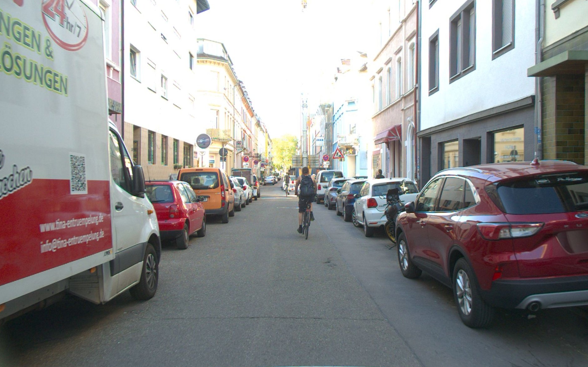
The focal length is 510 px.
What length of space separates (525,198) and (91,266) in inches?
159

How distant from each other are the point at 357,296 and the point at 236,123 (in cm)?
5726

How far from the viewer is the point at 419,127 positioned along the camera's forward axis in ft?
71.5

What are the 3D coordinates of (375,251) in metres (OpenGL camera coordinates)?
(1.76, -1.40, -10.90)

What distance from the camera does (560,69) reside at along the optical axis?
1039 cm

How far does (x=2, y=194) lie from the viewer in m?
3.11

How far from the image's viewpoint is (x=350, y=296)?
6.72 metres

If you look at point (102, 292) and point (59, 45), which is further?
point (102, 292)

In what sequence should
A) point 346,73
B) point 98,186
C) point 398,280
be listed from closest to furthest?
point 98,186, point 398,280, point 346,73

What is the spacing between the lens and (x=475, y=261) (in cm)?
520

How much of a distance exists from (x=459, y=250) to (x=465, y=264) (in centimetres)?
17

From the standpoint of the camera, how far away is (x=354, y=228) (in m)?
15.5

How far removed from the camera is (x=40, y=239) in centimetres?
354

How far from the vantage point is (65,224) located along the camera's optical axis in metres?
3.93

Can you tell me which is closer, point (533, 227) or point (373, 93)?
point (533, 227)

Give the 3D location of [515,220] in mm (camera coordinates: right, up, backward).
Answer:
(2095, -338, -4777)

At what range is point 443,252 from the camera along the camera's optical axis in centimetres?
638

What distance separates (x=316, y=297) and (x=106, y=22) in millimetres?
3946

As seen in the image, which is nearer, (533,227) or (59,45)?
(59,45)

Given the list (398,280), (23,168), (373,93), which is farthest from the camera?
(373,93)

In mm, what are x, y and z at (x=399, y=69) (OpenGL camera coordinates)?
(5576, 5765, -26663)

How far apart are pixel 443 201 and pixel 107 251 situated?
4.01 metres

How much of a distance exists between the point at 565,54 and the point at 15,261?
984cm
